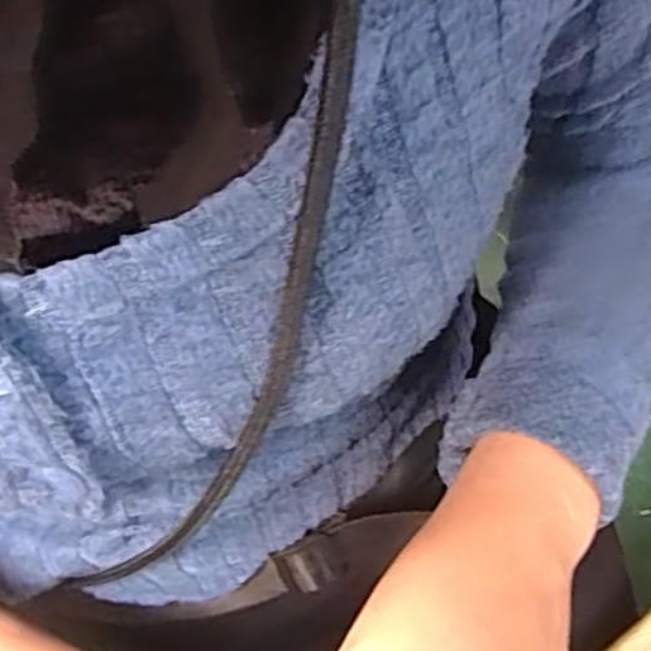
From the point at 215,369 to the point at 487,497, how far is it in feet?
0.303

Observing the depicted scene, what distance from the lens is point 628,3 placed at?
0.206 m

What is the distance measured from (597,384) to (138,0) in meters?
0.168

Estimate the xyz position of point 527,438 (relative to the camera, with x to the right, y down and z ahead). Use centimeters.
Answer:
(6.2, 3.5, 23.6)

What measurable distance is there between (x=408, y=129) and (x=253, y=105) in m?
0.032

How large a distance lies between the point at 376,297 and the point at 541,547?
3.64 inches

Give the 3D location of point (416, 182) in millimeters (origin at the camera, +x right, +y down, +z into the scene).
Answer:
(21, -30, 180)

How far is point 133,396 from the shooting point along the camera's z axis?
18.8 centimetres

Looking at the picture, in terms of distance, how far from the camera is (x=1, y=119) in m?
0.164

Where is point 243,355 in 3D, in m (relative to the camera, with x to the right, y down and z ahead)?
(-0.018, 0.008, 0.187)

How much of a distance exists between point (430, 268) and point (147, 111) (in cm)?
7.1

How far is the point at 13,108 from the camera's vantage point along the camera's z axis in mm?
164

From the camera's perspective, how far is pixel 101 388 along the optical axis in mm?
185

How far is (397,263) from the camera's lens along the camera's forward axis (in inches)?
7.39

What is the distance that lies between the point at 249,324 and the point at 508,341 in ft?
0.388

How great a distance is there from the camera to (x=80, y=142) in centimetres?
16.6

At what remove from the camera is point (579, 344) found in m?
0.252

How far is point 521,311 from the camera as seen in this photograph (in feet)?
0.923
